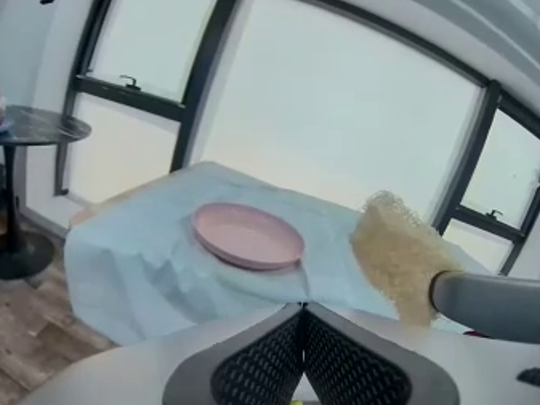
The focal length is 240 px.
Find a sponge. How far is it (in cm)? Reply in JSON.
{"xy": [406, 255], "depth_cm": 13.9}
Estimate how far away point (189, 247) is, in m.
0.41
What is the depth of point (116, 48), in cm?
119.1
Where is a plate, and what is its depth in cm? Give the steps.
Position in the image: (247, 234)
Opposite edges: (193, 220), (301, 256)
Span in the image = √((301 - 193)² + (256 - 220)²) = 114 px
Real span ≈ 24.1 cm
Depth = focal length × real span / span in the image = 240 × 24.1 / 114 = 50.7 cm
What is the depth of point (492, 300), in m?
0.08
